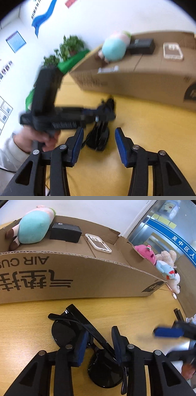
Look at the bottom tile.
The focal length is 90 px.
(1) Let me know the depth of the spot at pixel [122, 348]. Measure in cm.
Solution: Approximately 7.3 cm.
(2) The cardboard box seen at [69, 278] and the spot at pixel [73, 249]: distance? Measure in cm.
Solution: Approximately 19.4 cm.
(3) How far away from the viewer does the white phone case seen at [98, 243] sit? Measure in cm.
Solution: Approximately 32.9 cm.
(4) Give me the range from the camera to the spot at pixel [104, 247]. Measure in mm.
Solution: Approximately 326 mm.
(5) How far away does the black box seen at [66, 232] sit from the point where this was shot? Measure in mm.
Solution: Approximately 231 mm.
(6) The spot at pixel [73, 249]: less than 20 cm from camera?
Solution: No.
